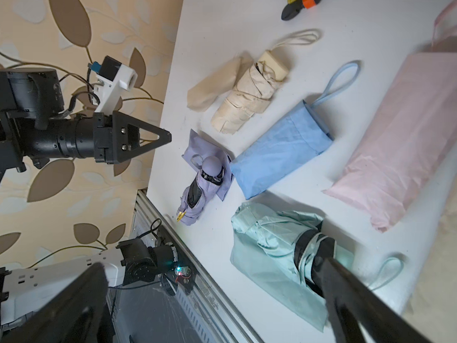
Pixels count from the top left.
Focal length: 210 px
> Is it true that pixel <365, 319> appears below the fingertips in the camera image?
yes
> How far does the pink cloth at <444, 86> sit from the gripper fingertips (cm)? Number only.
26.0
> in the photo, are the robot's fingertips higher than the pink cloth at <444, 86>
no
